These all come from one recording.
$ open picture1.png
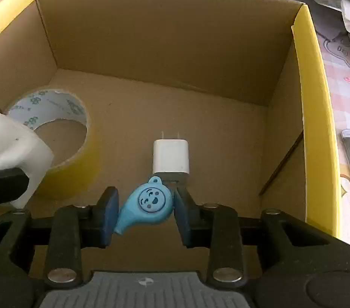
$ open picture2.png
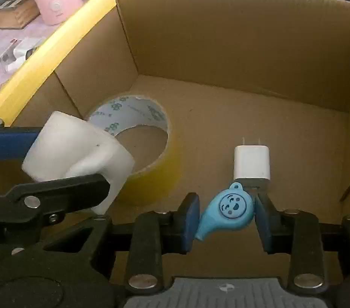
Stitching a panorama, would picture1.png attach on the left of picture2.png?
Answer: no
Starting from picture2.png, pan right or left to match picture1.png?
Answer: right
